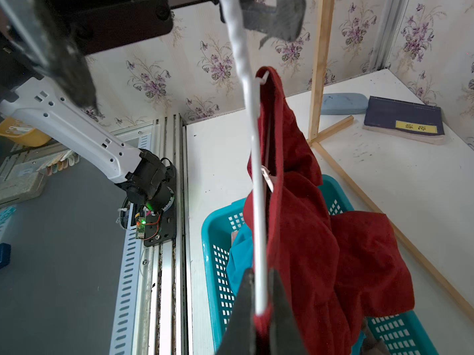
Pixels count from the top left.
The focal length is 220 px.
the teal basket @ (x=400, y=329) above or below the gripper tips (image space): below
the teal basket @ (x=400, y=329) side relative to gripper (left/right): right
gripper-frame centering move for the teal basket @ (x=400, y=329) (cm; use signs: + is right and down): 19.1, 24.9
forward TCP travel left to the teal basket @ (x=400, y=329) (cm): 11.3
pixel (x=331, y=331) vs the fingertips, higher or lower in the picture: lower
